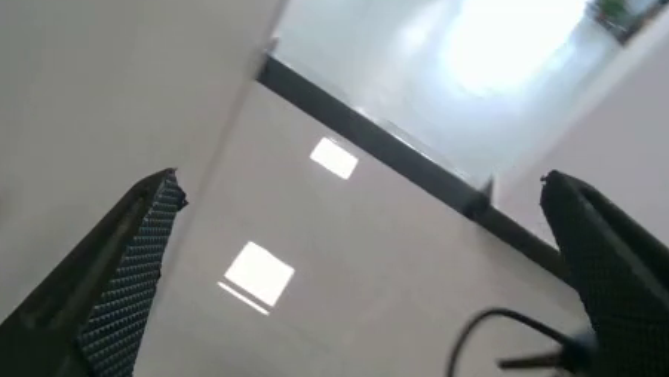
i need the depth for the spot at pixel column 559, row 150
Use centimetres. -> Depth: 124.7 centimetres.
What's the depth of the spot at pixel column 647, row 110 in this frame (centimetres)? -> Its depth is about 112.6 centimetres.
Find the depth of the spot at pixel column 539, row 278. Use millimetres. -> 1487 millimetres or so.
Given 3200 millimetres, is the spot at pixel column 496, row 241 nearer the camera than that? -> yes
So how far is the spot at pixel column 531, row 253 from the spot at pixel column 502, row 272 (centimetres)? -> Close to 13.9 centimetres.
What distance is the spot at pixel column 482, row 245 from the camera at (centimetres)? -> About 147.3 centimetres from the camera.
